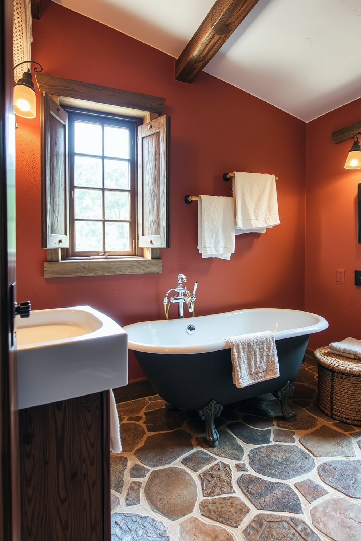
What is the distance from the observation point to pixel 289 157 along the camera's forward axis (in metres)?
2.98

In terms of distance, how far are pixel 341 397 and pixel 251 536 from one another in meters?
1.16

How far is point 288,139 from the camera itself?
2959 millimetres

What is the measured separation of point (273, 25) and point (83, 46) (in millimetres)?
1313

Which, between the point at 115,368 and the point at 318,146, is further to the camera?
the point at 318,146

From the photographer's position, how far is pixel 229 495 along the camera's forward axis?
4.61ft

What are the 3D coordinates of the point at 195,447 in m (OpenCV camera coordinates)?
(0.09, 1.05, 1.76)

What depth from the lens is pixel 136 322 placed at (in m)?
2.32

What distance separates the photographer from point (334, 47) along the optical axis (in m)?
2.12

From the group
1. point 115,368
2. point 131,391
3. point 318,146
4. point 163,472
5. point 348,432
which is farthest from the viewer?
point 318,146

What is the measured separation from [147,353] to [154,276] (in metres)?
0.85

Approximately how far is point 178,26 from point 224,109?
73 cm

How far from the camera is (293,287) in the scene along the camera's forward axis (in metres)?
3.08

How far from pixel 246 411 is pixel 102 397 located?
1.55 m

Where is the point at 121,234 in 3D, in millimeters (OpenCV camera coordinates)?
(-479, -294, 2410)

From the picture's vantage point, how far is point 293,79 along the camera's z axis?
2494mm

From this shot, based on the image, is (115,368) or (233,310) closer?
(115,368)

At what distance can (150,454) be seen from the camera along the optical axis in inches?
67.1

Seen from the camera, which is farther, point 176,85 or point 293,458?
point 176,85

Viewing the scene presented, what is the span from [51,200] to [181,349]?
1.18 meters

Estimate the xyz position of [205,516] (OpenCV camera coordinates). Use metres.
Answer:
(0.11, 1.07, 1.30)

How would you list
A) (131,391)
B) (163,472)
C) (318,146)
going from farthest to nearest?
1. (318,146)
2. (131,391)
3. (163,472)

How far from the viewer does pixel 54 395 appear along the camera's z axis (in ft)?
2.73
